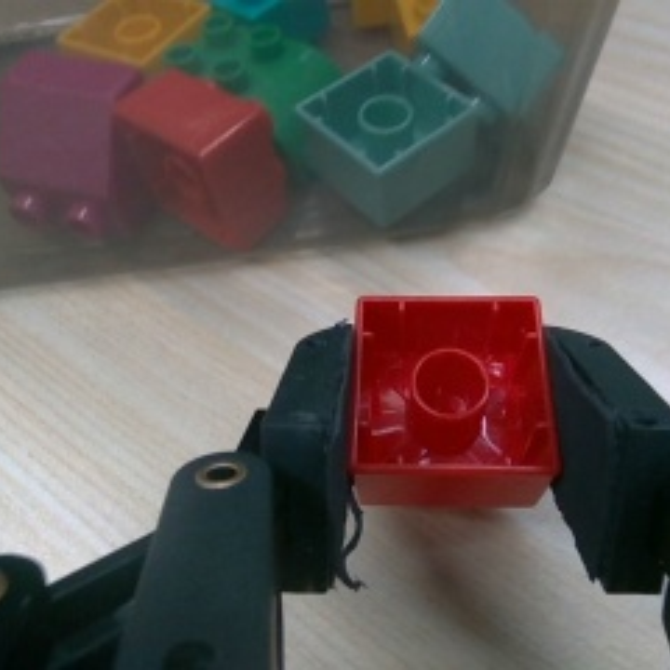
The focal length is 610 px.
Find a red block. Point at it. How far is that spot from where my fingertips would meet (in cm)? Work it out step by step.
Where the fingertips would meet: pixel (443, 369), depth ≈ 11.2 cm
Red block: pixel (450, 392), depth ≈ 8.9 cm
Forward = object depth − fingertip depth = 8.9 − 11.2 = -2.3 cm
Right of the fingertips ≈ -0.1 cm
Down from the fingertips ≈ 0.2 cm
Total distance = √(forward² + right² + down²) = √((-2.3)² + (-0.1)² + 0.2²) = 2.3 cm
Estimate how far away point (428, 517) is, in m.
0.122
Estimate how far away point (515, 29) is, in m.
0.114
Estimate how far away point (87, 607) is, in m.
0.061
